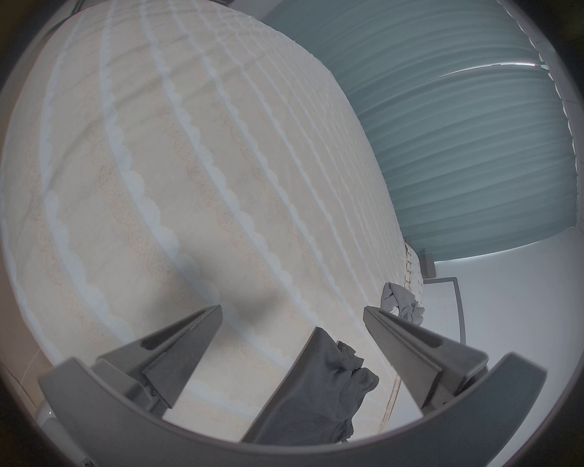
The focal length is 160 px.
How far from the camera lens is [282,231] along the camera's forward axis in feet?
0.684

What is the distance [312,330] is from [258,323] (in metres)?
0.101

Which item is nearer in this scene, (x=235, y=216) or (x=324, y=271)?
(x=235, y=216)

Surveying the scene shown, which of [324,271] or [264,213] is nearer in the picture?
[264,213]

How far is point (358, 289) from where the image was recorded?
13.75 inches

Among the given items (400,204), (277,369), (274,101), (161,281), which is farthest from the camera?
(400,204)

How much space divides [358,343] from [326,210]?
0.328 metres

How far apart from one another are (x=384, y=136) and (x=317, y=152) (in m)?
1.262

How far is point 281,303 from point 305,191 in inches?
7.01

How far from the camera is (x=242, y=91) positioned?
0.197 meters

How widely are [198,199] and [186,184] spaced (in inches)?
0.75

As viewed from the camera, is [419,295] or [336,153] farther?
[419,295]

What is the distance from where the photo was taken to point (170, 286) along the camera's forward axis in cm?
10.7

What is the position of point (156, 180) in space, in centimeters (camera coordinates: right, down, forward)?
(-11.9, -4.7, 11.1)

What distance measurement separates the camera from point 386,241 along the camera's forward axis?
65.5 centimetres

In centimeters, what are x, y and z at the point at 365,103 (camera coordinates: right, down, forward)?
(63.8, -110.7, 102.2)

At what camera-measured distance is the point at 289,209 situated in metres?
0.226

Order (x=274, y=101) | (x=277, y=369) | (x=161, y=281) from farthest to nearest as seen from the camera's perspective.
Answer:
(x=274, y=101), (x=277, y=369), (x=161, y=281)

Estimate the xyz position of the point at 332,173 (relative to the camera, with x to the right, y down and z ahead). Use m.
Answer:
(0.100, -0.142, 0.354)

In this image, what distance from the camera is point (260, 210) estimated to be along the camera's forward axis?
0.190 m

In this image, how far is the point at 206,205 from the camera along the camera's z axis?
0.144 metres

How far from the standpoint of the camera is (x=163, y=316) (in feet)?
0.316

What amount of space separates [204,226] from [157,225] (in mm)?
42
